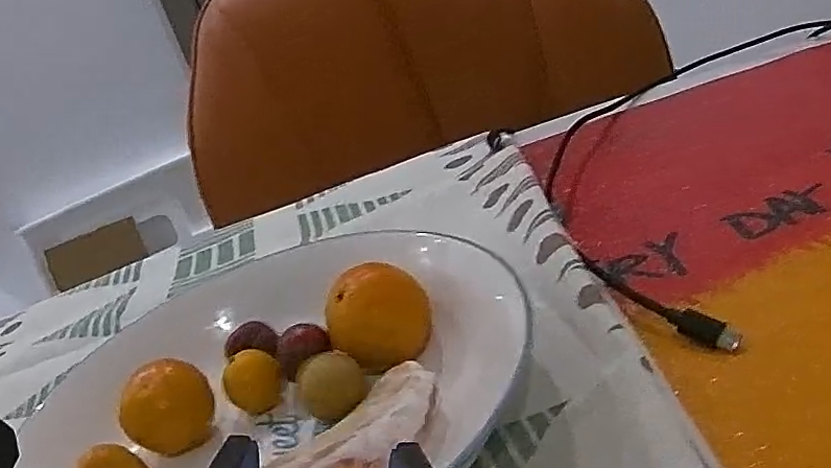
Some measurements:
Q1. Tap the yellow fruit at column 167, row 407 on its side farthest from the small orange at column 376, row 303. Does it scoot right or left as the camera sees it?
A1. right

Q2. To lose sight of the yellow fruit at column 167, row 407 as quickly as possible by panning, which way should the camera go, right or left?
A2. right

